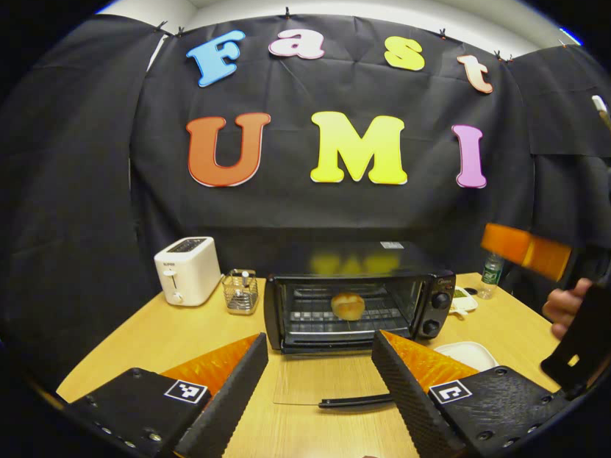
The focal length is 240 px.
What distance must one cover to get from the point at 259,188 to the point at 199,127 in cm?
34.6

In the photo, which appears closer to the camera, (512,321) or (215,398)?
(215,398)

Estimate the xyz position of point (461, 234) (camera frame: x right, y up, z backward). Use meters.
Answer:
(0.579, -0.019, -0.738)

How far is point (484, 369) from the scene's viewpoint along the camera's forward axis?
0.265 metres

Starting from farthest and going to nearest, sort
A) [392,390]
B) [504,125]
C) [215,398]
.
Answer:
[504,125] > [392,390] > [215,398]

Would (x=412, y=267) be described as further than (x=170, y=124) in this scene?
No

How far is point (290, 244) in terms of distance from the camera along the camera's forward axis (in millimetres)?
753

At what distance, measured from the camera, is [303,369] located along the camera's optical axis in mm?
352

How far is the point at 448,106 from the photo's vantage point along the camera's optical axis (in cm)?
66.4

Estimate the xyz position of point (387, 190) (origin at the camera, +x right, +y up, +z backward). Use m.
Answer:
(0.264, 0.146, -0.724)

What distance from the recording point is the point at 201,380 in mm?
79

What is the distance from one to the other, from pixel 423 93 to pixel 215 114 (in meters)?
0.780

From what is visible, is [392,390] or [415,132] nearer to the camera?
[392,390]

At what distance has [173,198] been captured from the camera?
73.4 centimetres

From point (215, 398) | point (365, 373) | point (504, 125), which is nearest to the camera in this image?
point (215, 398)

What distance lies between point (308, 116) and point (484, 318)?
86.2cm

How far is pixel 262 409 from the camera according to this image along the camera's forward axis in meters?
0.255

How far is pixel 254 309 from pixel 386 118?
2.571 feet

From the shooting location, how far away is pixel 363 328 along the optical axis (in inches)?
16.37

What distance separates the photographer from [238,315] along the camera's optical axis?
519 millimetres

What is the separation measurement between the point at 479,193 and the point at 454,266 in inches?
13.33

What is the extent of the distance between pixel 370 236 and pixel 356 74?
68.9 centimetres

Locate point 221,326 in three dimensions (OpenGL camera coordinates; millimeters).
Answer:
(-196, -249, -473)
